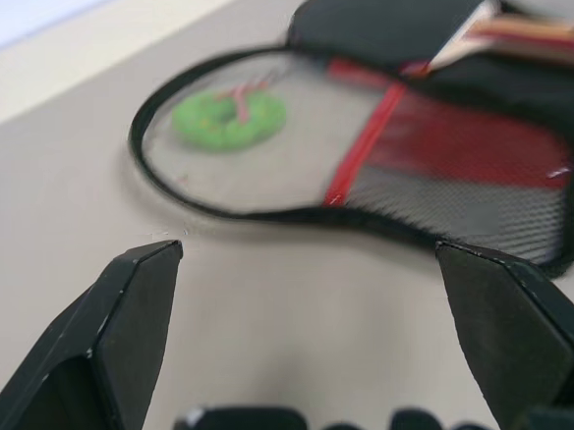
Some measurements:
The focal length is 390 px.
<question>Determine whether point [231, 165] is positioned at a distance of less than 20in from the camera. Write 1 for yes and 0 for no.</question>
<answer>1</answer>
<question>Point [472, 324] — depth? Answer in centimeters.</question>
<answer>It's about 8.6cm away.</answer>
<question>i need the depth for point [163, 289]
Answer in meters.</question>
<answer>Around 0.088m.</answer>
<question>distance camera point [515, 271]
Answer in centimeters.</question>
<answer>Around 7.4cm.</answer>
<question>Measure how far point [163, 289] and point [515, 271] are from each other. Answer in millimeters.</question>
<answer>Looks like 74mm.</answer>
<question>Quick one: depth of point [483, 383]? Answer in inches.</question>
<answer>About 3.2in from the camera.</answer>
